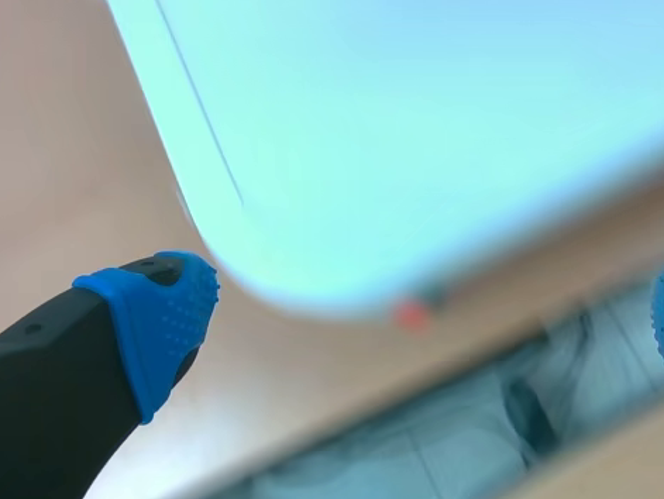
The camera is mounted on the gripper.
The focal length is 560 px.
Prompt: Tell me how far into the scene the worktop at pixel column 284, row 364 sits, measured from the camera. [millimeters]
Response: The camera is 436 mm from the worktop at pixel column 284, row 364.

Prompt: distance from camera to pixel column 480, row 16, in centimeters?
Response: Estimated at 17.4 cm.

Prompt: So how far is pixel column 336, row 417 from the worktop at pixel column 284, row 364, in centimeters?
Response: Just about 5.8 cm.

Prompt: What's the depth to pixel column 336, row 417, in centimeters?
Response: Approximately 41.6 cm.

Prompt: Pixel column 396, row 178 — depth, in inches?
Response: Somewhere near 7.0 in.

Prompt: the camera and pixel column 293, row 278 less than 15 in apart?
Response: yes

